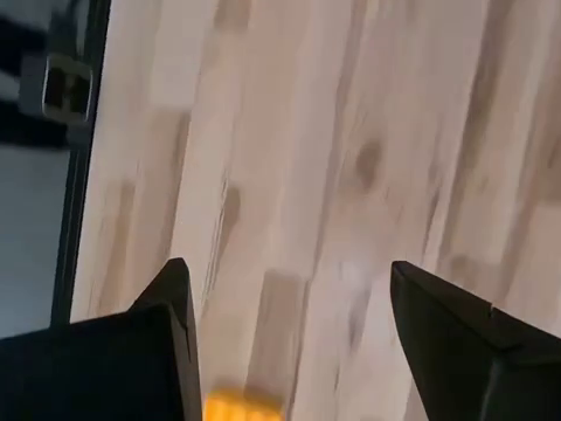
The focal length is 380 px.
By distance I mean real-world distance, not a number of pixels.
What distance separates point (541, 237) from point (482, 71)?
0.13m

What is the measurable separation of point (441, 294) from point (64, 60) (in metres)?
0.34

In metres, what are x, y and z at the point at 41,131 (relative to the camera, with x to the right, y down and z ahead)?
(-0.224, -0.074, 0.367)

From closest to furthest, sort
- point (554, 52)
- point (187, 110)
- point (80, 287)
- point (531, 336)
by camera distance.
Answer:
1. point (531, 336)
2. point (554, 52)
3. point (187, 110)
4. point (80, 287)

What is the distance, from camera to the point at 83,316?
14.45 inches

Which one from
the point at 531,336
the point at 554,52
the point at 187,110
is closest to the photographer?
the point at 531,336

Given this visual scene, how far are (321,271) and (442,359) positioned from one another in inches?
9.01

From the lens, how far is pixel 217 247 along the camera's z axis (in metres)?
0.33

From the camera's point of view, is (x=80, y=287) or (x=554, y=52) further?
(x=80, y=287)

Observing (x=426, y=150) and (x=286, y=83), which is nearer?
(x=426, y=150)

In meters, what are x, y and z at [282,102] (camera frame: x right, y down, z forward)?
(0.002, -0.088, 0.308)

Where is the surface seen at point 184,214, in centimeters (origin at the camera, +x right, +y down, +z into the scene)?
(-8.3, 0.4, 33.5)

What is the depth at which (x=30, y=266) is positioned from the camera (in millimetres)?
380

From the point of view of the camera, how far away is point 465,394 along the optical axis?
6.9cm

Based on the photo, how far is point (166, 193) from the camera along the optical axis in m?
0.34

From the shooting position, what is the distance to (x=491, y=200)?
10.59 inches

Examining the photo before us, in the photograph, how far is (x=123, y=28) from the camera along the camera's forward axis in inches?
13.56

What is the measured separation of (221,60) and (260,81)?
3.9 cm

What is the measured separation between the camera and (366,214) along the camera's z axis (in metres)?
0.29

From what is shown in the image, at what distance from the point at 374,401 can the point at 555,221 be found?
193 millimetres

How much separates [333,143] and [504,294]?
0.17 m

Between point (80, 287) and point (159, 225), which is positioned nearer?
point (159, 225)

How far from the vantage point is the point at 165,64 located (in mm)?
335
